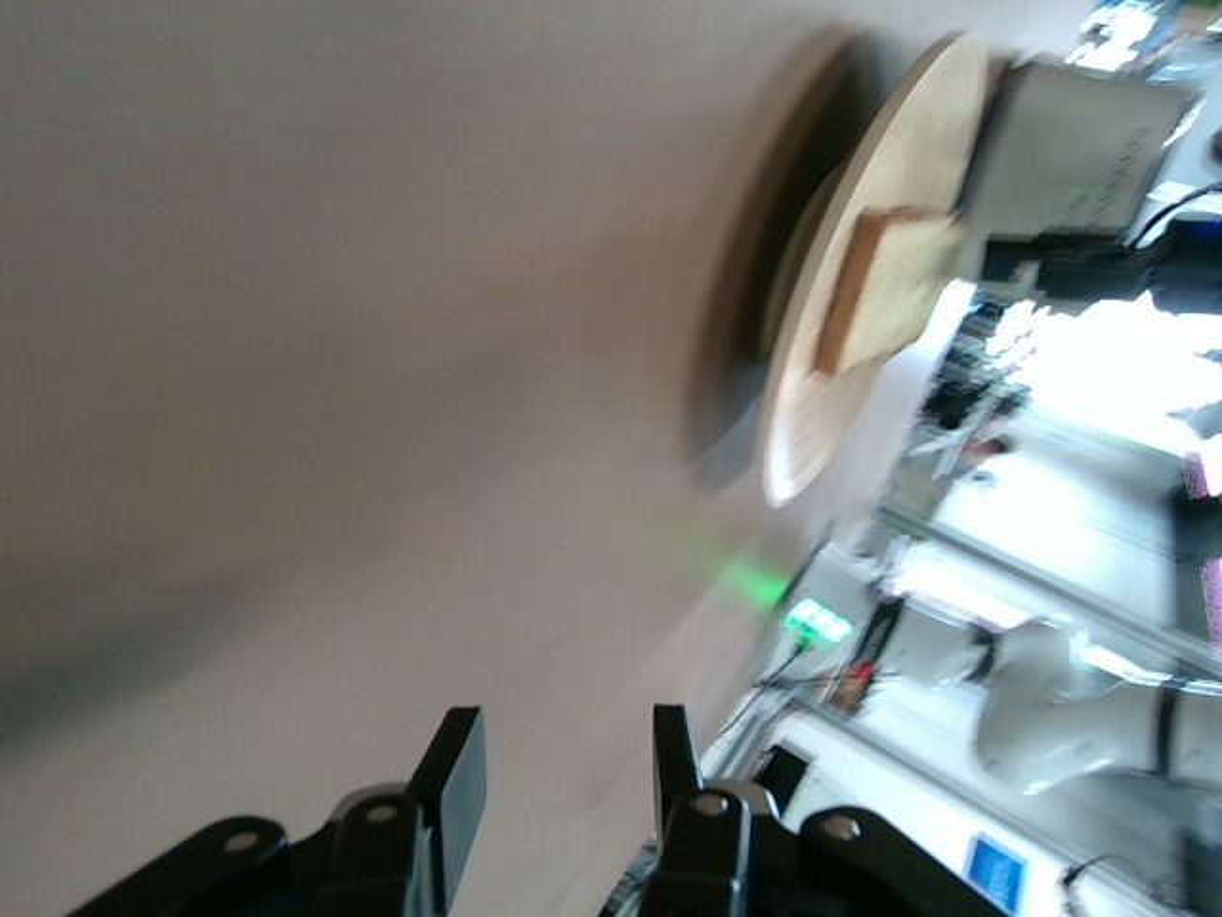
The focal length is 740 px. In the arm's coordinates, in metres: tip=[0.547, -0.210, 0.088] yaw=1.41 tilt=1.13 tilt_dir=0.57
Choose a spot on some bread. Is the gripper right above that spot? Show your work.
Bread: at (888, 289)
Going straight down, the gripper lands at: (309, 563)
Offset right in the picture ≈ 0.359 m
Offset up in the picture ≈ -0.095 m (as if seen from straight overhead; perspective puts the point's pixel above the landing spot)
Picture right, in the arm's axes = (cos(yaw), sin(yaw)) = (cos(1.41), sin(1.41)) = (0.160, 0.987)
Picture up, in the arm's axes = (-sin(yaw), cos(yaw)) = (-0.987, 0.160)
Move = offset right × picture right + offset up × picture up = 0.359 × (0.160, 0.987) + (-0.095) × (-0.987, 0.160) = (0.151, 0.339) m
New position = tip + move = (0.547, -0.210) + (0.151, 0.339) = (0.698, 0.129) m
Length of the move = √(0.151² + 0.339²) = 0.371 m
Lined up (within 0.02 m)? 0.371 ≥ 0.02, so no
